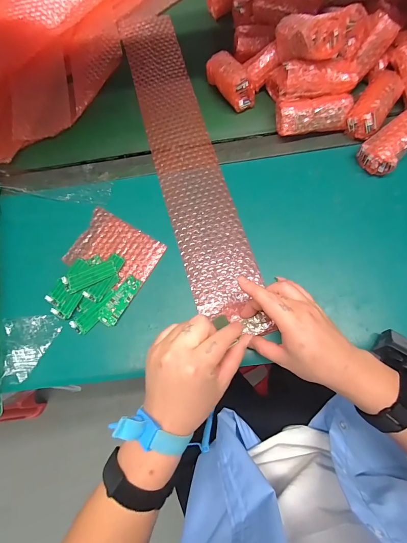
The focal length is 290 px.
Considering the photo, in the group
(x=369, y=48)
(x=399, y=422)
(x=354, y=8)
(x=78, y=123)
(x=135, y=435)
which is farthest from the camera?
(x=78, y=123)

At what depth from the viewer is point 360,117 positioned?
39.9 cm

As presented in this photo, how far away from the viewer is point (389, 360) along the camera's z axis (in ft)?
1.072

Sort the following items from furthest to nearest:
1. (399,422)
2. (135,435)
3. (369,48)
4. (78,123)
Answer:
(78,123) > (369,48) > (399,422) > (135,435)

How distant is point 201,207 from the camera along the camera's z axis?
42.5cm

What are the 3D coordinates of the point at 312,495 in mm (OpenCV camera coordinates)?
(122, 252, 321)

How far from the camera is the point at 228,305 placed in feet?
1.246

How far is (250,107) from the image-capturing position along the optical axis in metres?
0.459

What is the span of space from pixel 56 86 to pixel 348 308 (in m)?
0.583

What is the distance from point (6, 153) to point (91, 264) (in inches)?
9.50

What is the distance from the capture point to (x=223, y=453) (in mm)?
385

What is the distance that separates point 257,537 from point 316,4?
673 millimetres

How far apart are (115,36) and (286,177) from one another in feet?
1.362

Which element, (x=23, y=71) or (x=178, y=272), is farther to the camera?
(x=23, y=71)

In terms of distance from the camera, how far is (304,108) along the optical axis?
16.12 inches

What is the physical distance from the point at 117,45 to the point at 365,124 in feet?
1.479

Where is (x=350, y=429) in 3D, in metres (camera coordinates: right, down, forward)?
(0.207, 0.223, 0.403)

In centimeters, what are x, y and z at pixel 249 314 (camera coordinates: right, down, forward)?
(5.9, 5.5, 36.8)

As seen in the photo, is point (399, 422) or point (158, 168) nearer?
point (399, 422)

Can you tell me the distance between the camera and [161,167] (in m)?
0.448

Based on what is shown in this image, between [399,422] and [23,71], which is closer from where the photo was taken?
[399,422]

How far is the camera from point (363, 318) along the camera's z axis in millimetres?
367

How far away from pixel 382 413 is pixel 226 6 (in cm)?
66.3
